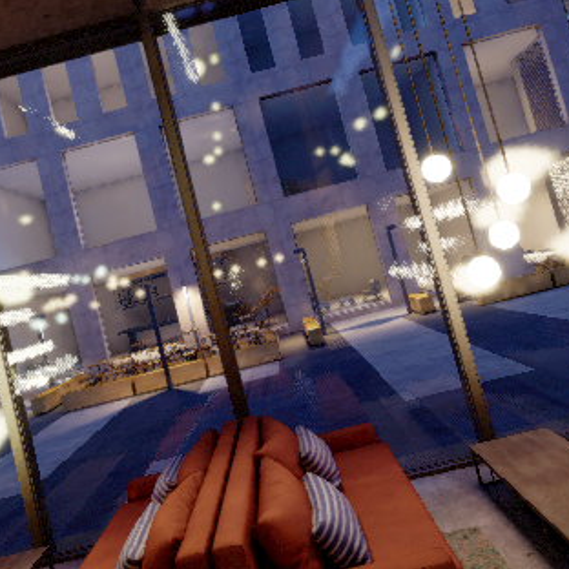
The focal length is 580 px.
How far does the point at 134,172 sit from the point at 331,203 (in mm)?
11750

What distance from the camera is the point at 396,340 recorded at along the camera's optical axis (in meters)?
14.9

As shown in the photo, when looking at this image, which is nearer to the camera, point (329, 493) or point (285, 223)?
point (329, 493)

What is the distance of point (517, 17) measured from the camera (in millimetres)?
21967

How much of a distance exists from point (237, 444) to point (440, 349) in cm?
888

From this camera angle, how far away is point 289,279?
22.1 metres

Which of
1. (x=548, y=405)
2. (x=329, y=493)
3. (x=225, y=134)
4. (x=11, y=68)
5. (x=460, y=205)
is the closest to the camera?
(x=329, y=493)

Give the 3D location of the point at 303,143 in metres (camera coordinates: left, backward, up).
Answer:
(-0.91, -29.94, 7.47)

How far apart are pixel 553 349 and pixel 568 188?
61.0 feet

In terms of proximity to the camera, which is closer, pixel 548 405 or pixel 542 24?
pixel 548 405

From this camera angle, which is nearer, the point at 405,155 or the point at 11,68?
the point at 405,155

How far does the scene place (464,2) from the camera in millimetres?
29845

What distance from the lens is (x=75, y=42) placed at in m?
5.19

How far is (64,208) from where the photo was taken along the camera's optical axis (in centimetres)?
2194

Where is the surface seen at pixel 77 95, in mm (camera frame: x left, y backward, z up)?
(8175, -21813, 7470)

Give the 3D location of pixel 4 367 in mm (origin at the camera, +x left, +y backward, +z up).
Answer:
(2520, -5143, -723)

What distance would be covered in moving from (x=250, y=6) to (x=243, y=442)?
409 centimetres

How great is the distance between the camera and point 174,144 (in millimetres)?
5103

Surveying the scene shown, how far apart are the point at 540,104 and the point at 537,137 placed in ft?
16.5

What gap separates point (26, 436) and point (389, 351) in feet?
31.5

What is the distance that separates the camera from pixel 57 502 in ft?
27.3

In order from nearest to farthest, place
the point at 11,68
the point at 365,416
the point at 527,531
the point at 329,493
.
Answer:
the point at 329,493, the point at 527,531, the point at 11,68, the point at 365,416

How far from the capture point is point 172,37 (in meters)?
21.8
